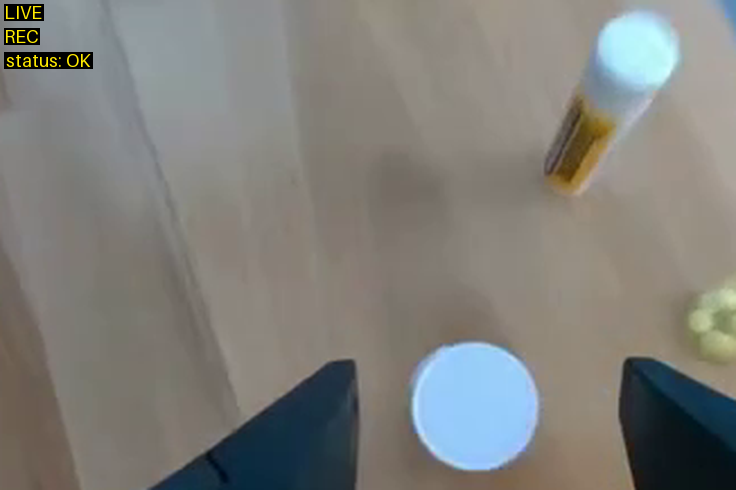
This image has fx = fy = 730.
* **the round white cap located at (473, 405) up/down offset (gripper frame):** Down: 2.4 cm.
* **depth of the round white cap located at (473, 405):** 15.1 cm.
